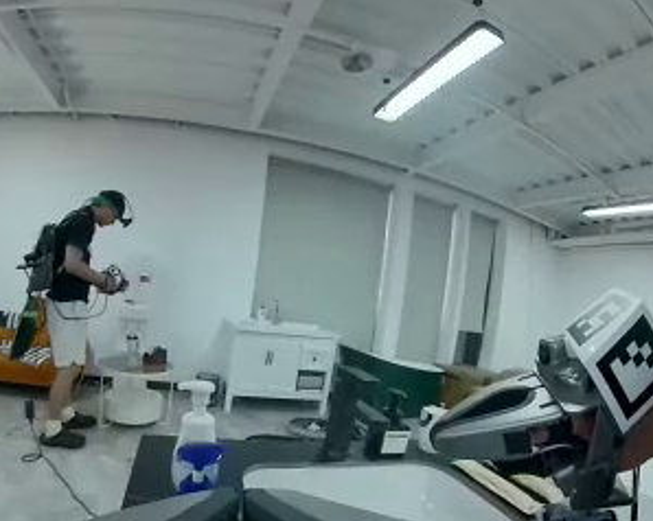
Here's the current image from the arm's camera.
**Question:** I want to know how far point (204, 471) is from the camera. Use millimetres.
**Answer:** About 355 millimetres.

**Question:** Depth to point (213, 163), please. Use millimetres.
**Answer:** 3278 millimetres, roughly.

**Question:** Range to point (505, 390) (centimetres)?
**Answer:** It's roughly 27.9 centimetres from the lens.

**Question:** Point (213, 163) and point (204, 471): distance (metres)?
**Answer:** I get 3.342 metres.

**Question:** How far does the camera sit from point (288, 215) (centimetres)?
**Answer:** 364.1 centimetres from the camera.

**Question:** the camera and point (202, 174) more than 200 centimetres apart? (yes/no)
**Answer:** yes

